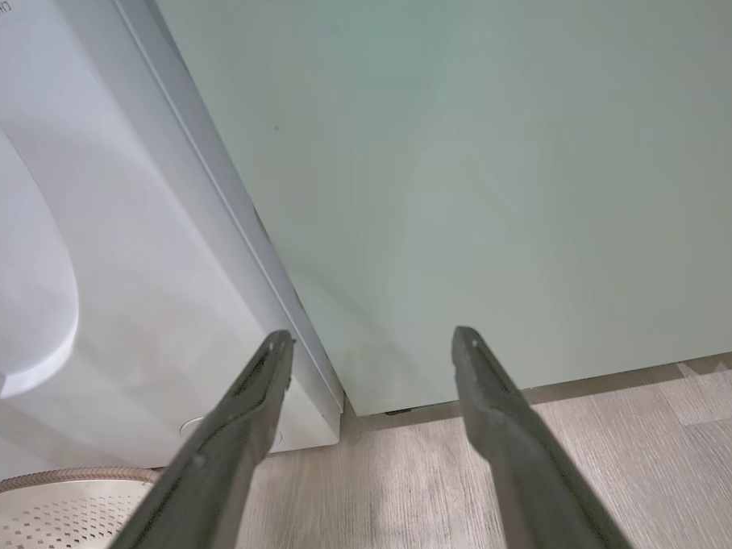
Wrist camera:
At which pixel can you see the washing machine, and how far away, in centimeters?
(120, 251), 25.3 centimeters

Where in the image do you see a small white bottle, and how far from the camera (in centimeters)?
There isn't a small white bottle in this view.

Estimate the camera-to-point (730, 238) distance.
It's about 29.0 centimeters away.

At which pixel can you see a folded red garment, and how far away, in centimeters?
The camera can't see the folded red garment from here.

